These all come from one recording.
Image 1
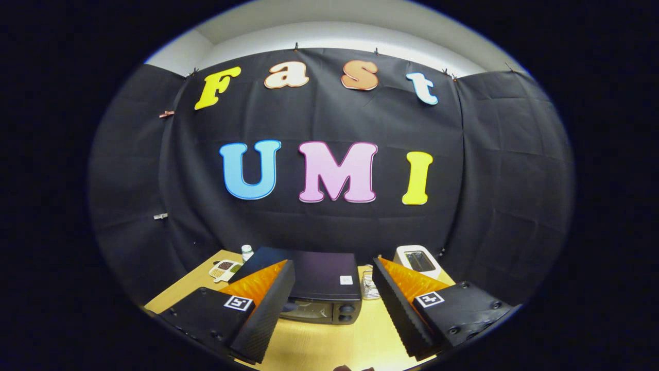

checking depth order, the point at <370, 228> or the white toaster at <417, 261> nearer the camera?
The white toaster at <417, 261>.

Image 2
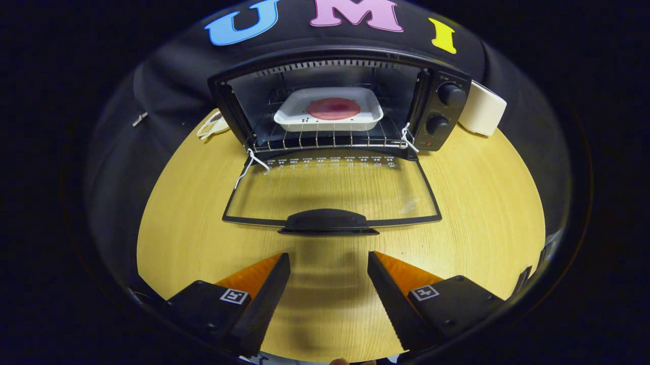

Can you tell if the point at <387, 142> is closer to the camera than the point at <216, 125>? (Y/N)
Y.

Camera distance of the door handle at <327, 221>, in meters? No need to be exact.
Roughly 0.19m.

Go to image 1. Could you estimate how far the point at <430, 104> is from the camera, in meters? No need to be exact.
Roughly 0.76m.

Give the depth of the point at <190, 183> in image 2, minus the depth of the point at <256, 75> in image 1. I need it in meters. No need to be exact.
-0.41m.

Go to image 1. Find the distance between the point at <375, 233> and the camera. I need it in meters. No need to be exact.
Roughly 0.87m.

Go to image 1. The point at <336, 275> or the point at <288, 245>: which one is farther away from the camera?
The point at <288, 245>.

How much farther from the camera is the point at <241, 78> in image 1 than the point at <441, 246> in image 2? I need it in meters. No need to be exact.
0.49m.

